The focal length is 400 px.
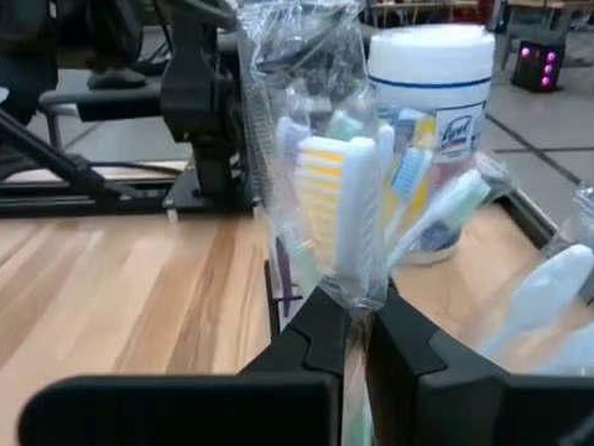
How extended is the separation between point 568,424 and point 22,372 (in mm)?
382

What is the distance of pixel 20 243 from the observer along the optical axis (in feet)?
1.572

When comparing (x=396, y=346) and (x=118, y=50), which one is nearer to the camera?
(x=396, y=346)

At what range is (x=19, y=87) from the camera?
26.3cm

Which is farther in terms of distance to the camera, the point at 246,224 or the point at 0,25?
the point at 246,224

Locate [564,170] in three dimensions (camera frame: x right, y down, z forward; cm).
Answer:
(186.1, -36.5, 269.2)

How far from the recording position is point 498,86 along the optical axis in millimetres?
4677

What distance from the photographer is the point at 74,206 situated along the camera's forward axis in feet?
1.720

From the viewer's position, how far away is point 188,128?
45.9 cm

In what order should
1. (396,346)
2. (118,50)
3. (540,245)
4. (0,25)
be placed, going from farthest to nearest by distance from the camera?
(540,245) > (118,50) > (0,25) > (396,346)

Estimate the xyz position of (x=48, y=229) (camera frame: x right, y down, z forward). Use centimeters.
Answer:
(-30.6, 0.8, 50.4)

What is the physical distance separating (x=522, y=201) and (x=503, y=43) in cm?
562.5

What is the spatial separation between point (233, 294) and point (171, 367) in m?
0.091

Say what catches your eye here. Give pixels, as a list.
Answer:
- wrapped toothbrush [344, 205]

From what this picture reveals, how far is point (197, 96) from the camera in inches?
17.12

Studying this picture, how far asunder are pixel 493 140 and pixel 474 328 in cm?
329.8

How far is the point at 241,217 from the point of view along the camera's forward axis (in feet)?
1.663

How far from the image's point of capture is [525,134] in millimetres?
3304
